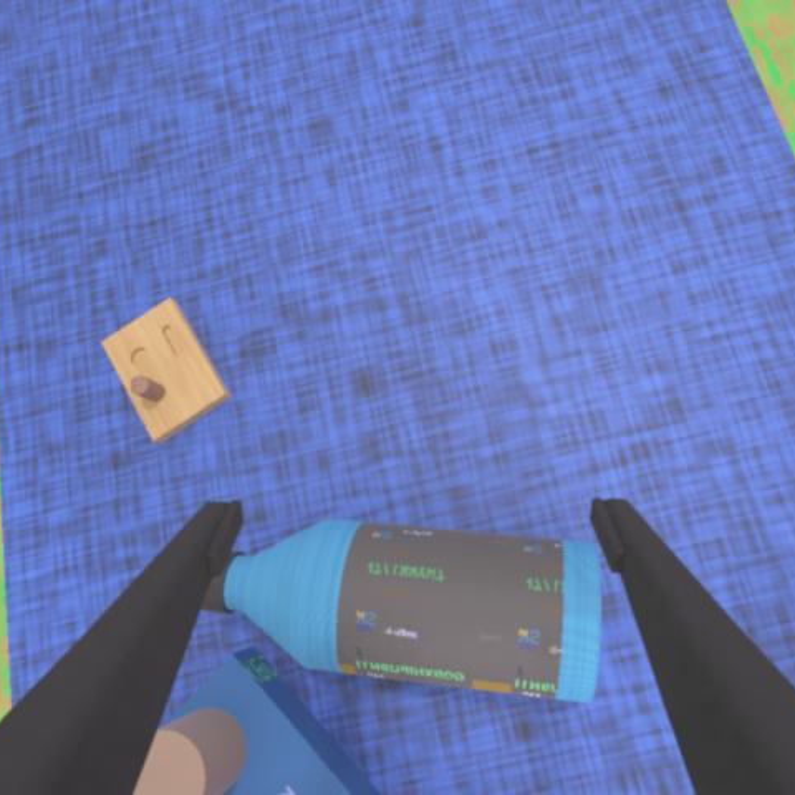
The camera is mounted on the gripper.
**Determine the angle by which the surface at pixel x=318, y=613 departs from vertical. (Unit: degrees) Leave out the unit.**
79

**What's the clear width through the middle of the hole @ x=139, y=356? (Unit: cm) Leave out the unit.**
1

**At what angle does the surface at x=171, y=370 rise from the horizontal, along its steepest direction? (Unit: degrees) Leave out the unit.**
0

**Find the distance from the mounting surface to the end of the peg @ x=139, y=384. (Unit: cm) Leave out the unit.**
2

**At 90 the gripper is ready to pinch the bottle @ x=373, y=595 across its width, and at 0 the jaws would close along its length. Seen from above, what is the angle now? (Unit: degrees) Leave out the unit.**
6

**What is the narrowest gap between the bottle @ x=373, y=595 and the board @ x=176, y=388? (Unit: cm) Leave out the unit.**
8

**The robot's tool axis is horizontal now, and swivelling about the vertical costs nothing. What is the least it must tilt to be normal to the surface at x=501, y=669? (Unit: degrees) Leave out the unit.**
50

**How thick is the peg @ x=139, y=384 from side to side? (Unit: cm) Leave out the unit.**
1

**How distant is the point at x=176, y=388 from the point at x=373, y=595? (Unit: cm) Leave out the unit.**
18

